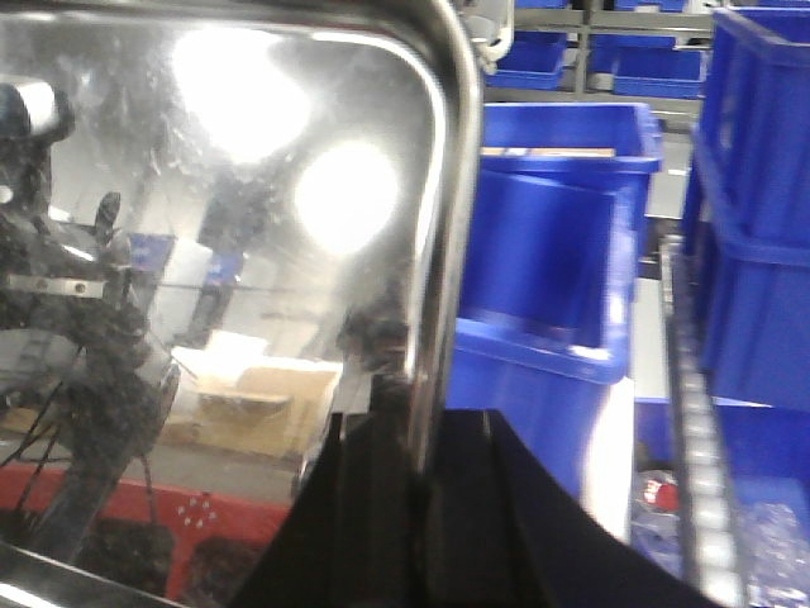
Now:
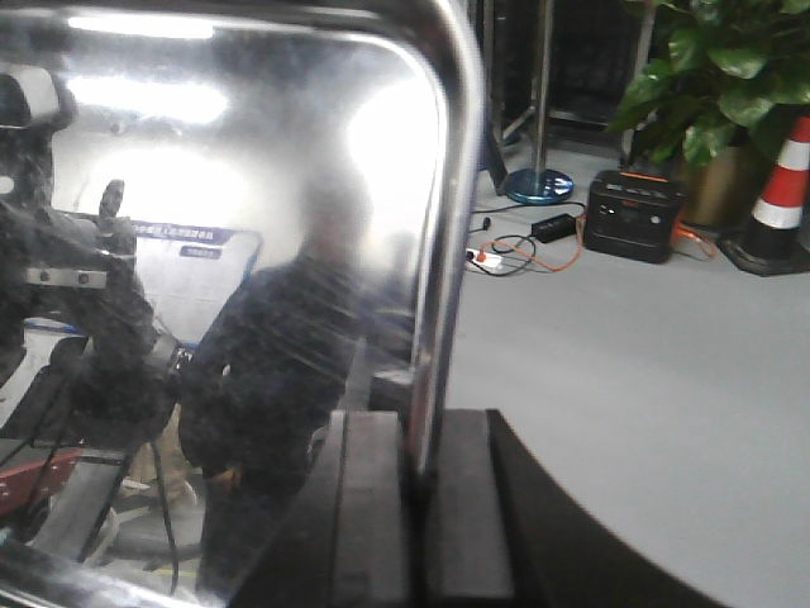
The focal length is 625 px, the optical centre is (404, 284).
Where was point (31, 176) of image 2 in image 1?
[31, 179]
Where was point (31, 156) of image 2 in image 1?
[31, 159]
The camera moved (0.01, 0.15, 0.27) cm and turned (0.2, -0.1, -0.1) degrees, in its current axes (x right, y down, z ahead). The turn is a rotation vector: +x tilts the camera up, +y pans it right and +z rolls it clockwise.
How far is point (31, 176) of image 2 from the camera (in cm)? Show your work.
Match in image 1: (31, 179)
Lens distortion: small
Without the rotation = (31, 179) rotated by (-0.2, 0.1, 0.1) degrees = (33, 181)
Disparity in y = 181 - 176 = 5 px, too small to triangulate
Depth ≈ 21.0 cm
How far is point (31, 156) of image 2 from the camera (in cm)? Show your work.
Match in image 1: (31, 159)
Lens distortion: small
Without the rotation = (31, 159) rotated by (-0.2, 0.1, 0.1) degrees = (33, 161)
Disparity in y = 161 - 156 = 5 px, too small to triangulate
Depth ≈ 21.1 cm
